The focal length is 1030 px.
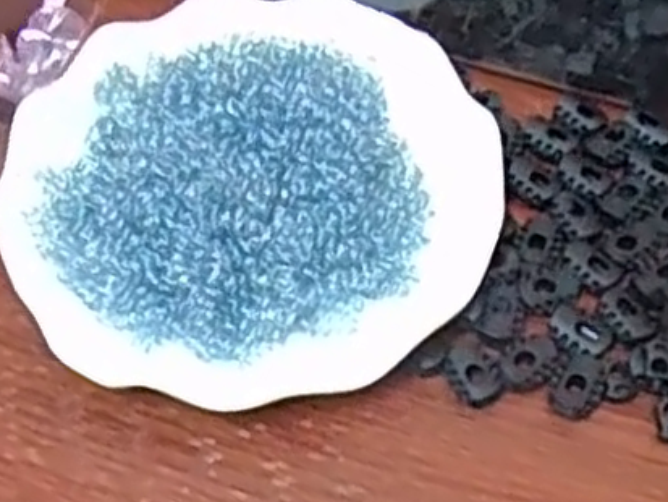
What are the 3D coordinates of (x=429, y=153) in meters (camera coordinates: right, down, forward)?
(0.037, -0.038, 0.403)

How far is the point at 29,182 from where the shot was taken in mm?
381

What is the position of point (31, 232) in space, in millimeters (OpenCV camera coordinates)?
(-110, -7, 370)

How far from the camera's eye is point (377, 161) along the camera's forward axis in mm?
391

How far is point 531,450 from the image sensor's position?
359 millimetres

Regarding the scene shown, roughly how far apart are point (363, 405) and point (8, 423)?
126 mm

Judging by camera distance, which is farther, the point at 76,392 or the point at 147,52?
the point at 147,52

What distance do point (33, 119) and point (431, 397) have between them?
0.184 meters

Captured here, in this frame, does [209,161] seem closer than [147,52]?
Yes

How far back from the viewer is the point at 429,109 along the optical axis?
41.1 cm

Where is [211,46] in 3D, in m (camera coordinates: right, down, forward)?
(-0.050, -0.083, 0.420)

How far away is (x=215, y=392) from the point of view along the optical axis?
0.350 meters

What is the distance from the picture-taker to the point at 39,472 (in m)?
0.351

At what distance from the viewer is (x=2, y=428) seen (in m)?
0.359

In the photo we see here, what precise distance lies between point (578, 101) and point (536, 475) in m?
0.158

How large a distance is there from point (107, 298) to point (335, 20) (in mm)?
154

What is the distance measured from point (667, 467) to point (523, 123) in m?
0.147

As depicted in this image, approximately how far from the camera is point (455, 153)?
15.72 inches

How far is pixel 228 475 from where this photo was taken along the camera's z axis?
1.154 ft

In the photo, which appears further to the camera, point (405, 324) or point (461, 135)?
point (461, 135)

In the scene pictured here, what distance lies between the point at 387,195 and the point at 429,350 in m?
0.060
